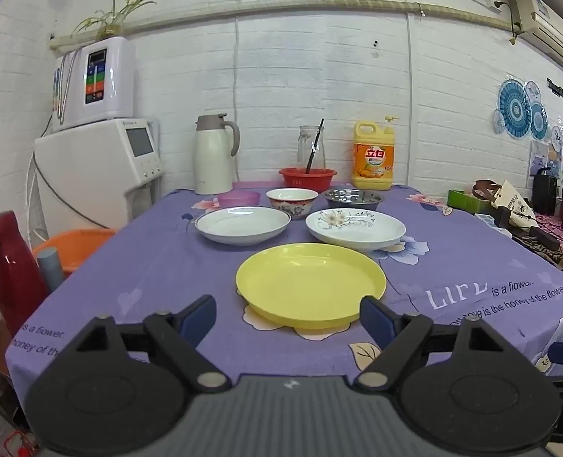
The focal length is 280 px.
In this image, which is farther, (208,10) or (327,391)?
(208,10)

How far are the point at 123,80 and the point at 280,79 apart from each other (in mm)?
531

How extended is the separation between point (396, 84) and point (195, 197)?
82.2 cm

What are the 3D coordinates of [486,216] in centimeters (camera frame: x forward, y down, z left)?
(77.4, -4.6, -71.9)

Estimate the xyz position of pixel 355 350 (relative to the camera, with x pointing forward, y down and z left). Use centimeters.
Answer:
(21.2, 10.4, -6.3)

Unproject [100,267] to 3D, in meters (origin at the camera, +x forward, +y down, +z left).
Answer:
(0.366, 0.061, 0.289)

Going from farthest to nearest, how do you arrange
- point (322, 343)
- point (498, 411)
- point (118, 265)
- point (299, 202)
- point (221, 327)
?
point (299, 202), point (118, 265), point (221, 327), point (322, 343), point (498, 411)

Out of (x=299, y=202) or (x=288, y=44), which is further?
(x=288, y=44)

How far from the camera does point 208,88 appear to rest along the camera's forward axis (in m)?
0.848

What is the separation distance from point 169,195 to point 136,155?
6.85 inches

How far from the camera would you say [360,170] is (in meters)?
0.875

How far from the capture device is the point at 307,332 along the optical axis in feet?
0.830

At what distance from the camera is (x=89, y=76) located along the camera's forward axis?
23.60 inches

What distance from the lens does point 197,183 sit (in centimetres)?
83.6

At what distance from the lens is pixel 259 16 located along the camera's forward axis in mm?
766

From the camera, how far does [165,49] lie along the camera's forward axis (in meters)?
0.779

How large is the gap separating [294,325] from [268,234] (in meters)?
0.202

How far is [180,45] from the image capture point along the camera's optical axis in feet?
2.566

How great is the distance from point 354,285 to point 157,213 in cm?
52.2

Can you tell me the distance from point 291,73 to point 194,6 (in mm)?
461

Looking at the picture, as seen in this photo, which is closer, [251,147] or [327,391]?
[327,391]

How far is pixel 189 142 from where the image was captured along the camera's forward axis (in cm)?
90.8

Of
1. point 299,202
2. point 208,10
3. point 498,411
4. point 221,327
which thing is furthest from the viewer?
point 208,10
